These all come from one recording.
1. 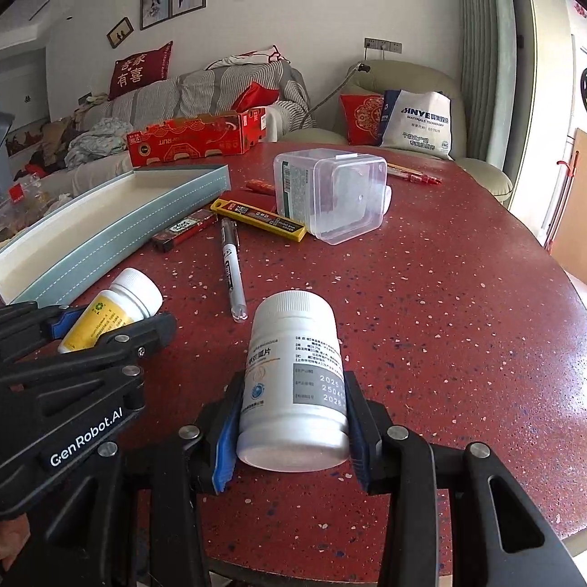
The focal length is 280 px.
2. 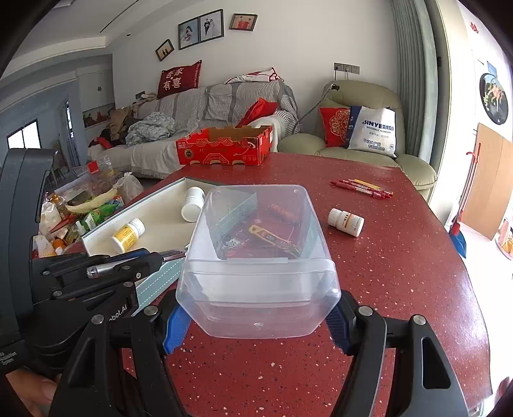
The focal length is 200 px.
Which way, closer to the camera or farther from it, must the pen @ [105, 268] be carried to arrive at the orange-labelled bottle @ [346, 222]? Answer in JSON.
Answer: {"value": "farther"}
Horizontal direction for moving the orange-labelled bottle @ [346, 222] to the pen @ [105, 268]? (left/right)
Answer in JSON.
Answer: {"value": "left"}
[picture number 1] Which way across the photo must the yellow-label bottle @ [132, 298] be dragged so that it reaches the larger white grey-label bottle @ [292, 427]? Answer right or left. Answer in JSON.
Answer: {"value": "right"}
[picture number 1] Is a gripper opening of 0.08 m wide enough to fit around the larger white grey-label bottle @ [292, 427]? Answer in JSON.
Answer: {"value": true}
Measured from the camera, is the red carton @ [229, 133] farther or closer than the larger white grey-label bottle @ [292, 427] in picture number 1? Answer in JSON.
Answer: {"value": "farther"}
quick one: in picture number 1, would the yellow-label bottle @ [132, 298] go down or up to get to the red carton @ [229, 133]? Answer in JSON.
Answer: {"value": "up"}
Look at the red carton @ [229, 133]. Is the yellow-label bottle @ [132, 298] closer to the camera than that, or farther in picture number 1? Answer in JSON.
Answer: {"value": "closer"}
